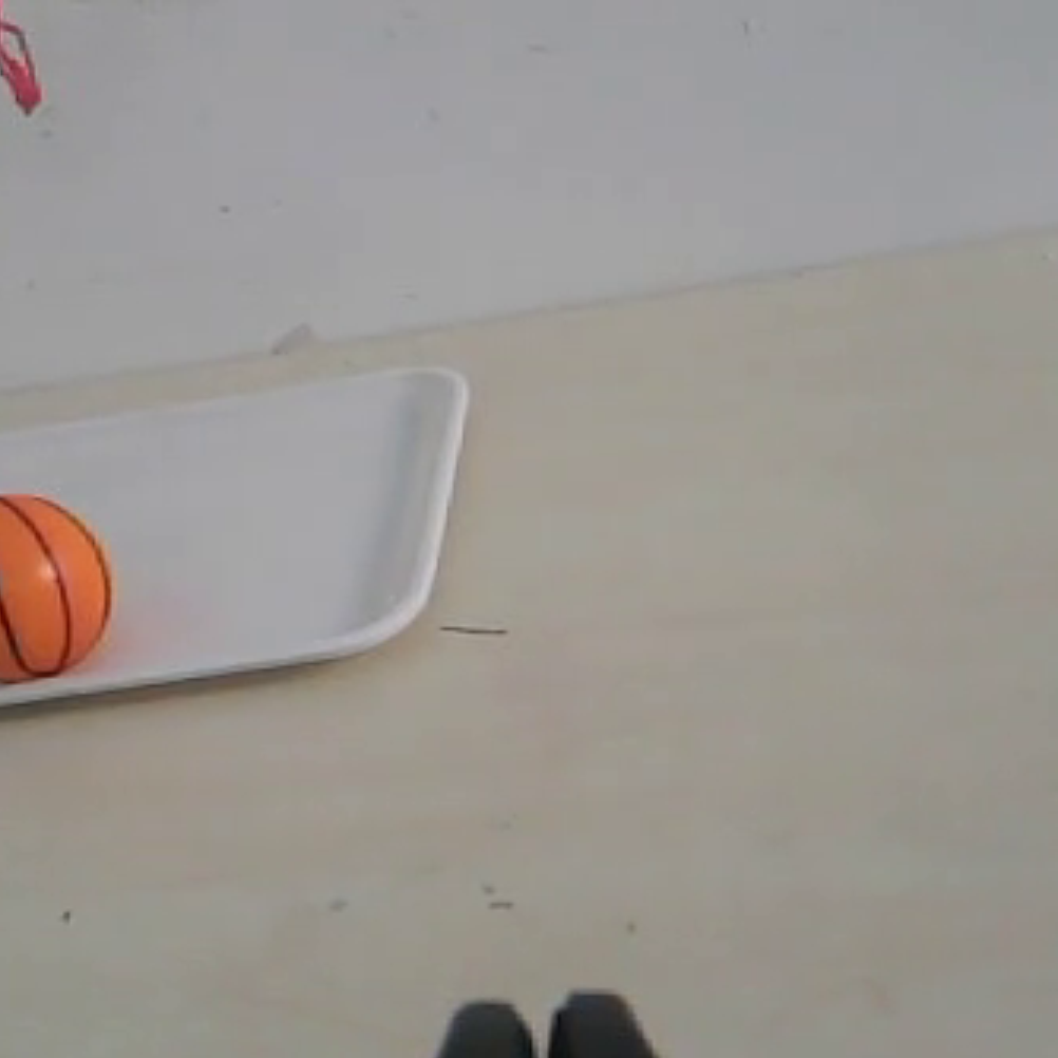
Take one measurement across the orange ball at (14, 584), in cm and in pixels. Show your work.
Real size ≈ 5.7 cm
Edges: (14, 495), (14, 679)
Size in the image = 679 - 495 = 184 px
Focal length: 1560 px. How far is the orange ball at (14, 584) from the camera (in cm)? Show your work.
Depth = focal length * real size / size in the image = 1560 * 5.7 / 184 = 48.3 cm
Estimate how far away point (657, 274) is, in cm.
66.9
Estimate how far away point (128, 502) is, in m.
0.606
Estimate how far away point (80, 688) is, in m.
0.492
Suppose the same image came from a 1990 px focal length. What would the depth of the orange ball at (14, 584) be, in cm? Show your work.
Depth = focal length * real size / size in the image = 1990 * 5.7 / 184 = 61.6 cm
